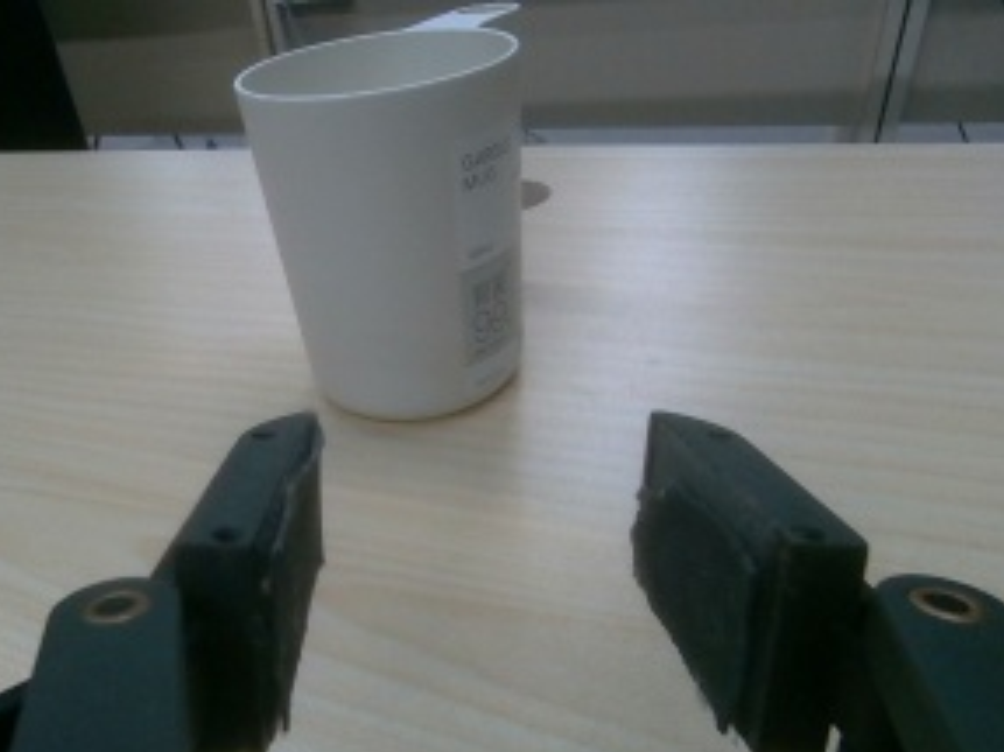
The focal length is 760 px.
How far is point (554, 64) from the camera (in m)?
1.479
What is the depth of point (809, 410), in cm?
21.6
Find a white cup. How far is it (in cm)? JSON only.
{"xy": [379, 113], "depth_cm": 17.8}
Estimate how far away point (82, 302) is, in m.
0.321
